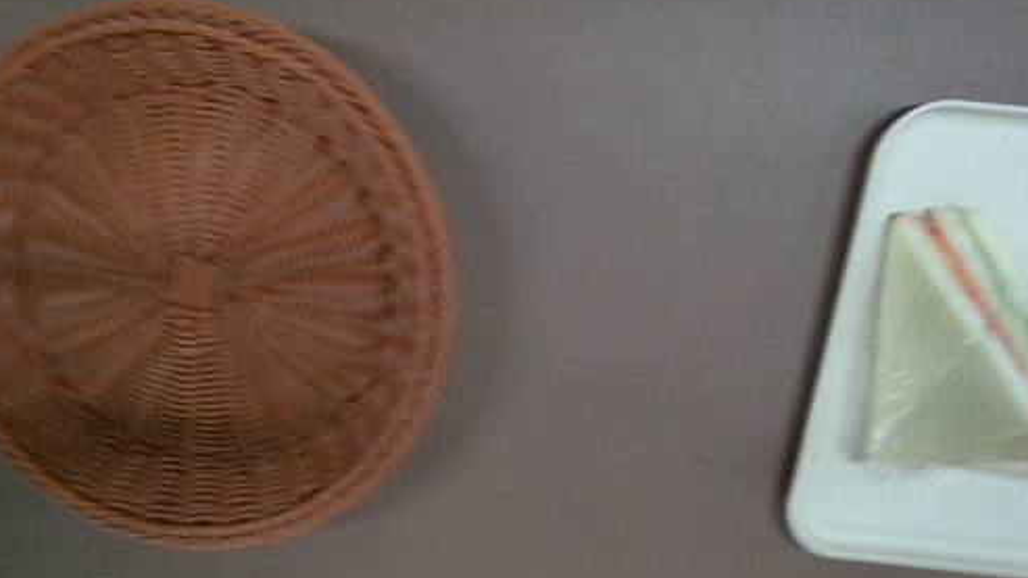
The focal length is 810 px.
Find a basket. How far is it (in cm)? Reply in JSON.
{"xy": [184, 266], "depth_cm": 46.4}
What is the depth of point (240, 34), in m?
0.401
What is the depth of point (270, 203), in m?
0.454
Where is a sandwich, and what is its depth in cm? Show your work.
Location: (956, 359)
Endpoints: (969, 468), (982, 222)
Size in the image = sqrt((982 - 969)**2 + (468 - 222)**2) = 246 px
Real size ~ 13.9 cm
Depth = focal length * real size / size in the image = 810 * 13.9 / 246 = 45.8 cm
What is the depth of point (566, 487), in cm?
50.0
